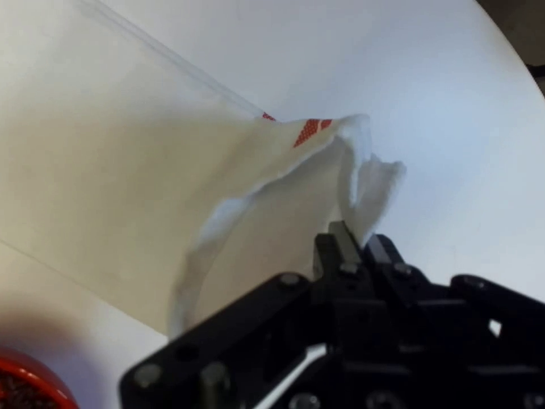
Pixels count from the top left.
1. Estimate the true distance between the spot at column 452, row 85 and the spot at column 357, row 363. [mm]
Estimated: 268 millimetres.
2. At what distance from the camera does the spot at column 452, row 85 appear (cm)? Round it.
30 centimetres or so.
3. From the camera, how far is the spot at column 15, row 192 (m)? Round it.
It's roughly 0.26 metres from the lens.
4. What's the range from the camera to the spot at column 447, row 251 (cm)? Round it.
About 33 centimetres.
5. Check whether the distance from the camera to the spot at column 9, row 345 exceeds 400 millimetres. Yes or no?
No.
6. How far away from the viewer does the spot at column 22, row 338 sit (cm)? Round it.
Looks like 28 centimetres.
